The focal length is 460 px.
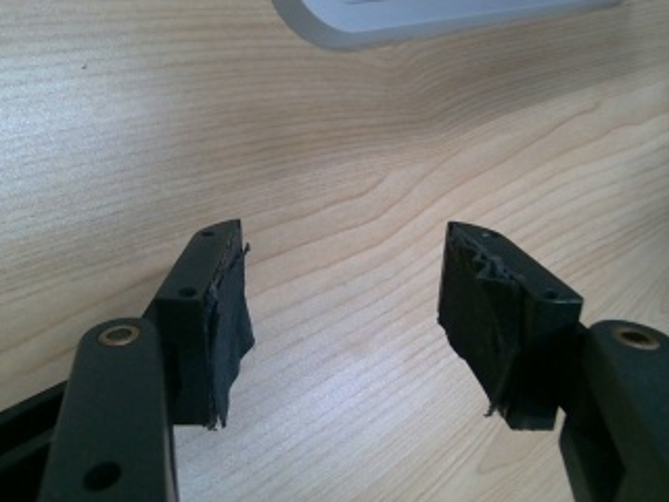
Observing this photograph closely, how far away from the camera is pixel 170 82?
0.404 ft

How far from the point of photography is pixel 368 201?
162 millimetres

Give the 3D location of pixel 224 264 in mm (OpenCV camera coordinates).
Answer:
(-22, 3, 88)

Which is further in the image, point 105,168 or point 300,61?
point 300,61

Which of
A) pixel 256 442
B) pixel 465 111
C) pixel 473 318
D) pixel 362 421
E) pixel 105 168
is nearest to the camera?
pixel 473 318

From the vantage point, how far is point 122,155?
0.116 m

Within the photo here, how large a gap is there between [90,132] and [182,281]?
61 millimetres

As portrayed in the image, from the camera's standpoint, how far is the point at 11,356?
102 millimetres

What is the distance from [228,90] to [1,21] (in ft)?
0.189

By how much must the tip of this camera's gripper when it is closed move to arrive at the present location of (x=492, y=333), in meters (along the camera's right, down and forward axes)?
(0.028, 0.013, -0.026)

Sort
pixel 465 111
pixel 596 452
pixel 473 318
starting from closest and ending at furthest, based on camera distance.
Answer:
pixel 596 452 < pixel 473 318 < pixel 465 111

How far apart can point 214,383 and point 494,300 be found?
53 millimetres

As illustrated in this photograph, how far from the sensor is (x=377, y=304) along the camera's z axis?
0.165 metres

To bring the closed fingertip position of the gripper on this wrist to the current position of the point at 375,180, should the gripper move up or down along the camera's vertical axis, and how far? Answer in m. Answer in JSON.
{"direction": "up", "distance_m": 0.027}

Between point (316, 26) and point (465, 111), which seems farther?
point (465, 111)

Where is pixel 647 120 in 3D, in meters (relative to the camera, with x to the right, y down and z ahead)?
(0.181, -0.076, 0.278)

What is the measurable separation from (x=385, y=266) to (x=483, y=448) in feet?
0.313

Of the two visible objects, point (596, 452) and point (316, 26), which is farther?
point (316, 26)

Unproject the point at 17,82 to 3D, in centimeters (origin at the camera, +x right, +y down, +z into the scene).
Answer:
(-7.6, -4.0, 10.2)

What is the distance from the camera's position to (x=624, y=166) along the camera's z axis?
0.861 feet

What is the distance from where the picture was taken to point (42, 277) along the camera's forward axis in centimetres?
10.6

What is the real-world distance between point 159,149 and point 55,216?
3.2 cm

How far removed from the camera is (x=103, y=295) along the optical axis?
0.114m

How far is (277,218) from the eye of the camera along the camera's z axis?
142 mm

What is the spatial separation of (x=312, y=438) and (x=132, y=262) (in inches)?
3.20

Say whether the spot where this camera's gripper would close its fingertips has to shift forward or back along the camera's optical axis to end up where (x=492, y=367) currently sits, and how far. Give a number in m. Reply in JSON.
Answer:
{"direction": "back", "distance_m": 0.026}

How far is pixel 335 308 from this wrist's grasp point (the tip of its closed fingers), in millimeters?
46
